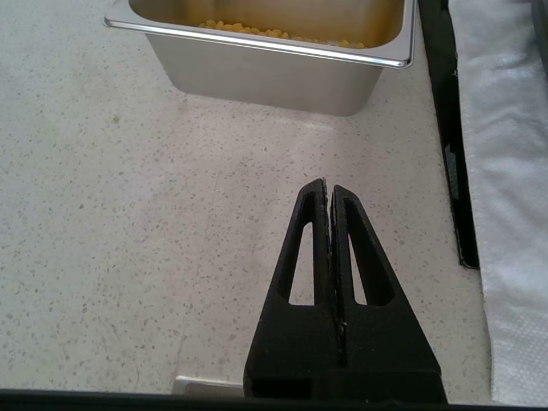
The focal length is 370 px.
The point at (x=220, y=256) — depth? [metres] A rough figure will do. Roughly 0.28 metres
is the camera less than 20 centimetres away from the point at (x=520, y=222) No
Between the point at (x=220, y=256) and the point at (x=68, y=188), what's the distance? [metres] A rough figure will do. Roughly 0.14 metres
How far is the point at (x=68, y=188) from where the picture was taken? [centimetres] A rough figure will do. Roughly 31 centimetres
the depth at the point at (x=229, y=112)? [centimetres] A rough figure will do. Roughly 33 centimetres
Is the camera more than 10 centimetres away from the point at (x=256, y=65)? Yes
